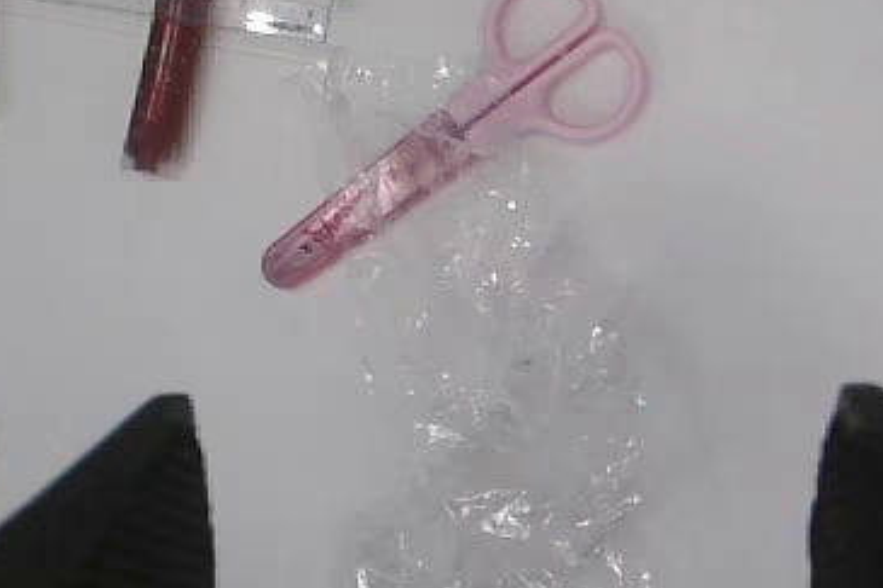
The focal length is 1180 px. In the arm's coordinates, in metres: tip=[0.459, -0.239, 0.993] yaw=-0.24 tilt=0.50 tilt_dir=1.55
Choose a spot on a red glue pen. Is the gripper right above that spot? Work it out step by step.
Red glue pen: at (158, 124)
Spot straight below the gripper: (577, 310)
Error right in the picture ≈ -0.119 m
Error up in the picture ≈ 0.053 m
Picture right, in the arm's axes = (cos(yaw), sin(yaw)) = (cos(-0.24), sin(-0.24)) = (0.971, -0.238)
Picture up, in the arm's axes = (-sin(yaw), cos(yaw)) = (0.238, 0.971)
Move = error right × picture right + error up × picture up = -0.119 × (0.971, -0.238) + 0.053 × (0.238, 0.971) = (-0.103, 0.080) m
New position = tip + move = (0.459, -0.239) + (-0.103, 0.080) = (0.356, -0.159) m
Length of the move = √((-0.103)² + 0.080²) = 0.130 m
Lined up (within 0.02 m)? 0.130 ≥ 0.02, so no
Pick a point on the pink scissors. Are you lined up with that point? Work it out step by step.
Pink scissors: at (506, 105)
Spot straight below the gripper: (577, 310)
Error right in the picture ≈ -0.020 m
Error up in the picture ≈ 0.058 m
Picture right, in the arm's axes = (cos(yaw), sin(yaw)) = (cos(-0.24), sin(-0.24)) = (0.971, -0.238)
Picture up, in the arm's axes = (-sin(yaw), cos(yaw)) = (0.238, 0.971)
Move = error right × picture right + error up × picture up = -0.020 × (0.971, -0.238) + 0.058 × (0.238, 0.971) = (-0.006, 0.061) m
New position = tip + move = (0.459, -0.239) + (-0.006, 0.061) = (0.453, -0.178) m
Length of the move = √((-0.006)² + 0.061²) = 0.061 m
Lined up (within 0.02 m)? 0.061 ≥ 0.02, so no
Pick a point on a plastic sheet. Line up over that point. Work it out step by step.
Plastic sheet: at (501, 565)
Spot straight below the gripper: (577, 310)
Error right in the picture ≈ -0.021 m
Error up in the picture ≈ -0.068 m
Picture right, in the arm's axes = (cos(yaw), sin(yaw)) = (cos(-0.24), sin(-0.24)) = (0.971, -0.238)
Picture up, in the arm's axes = (-sin(yaw), cos(yaw)) = (0.238, 0.971)
Move = error right × picture right + error up × picture up = -0.021 × (0.971, -0.238) + (-0.068) × (0.238, 0.971) = (-0.037, -0.061) m
New position = tip + move = (0.459, -0.239) + (-0.037, -0.061) = (0.422, -0.300) m
Length of the move = √((-0.037)² + (-0.061)²) = 0.071 m
Lined up already (within 0.02 m)? 0.071 ≥ 0.02, so no
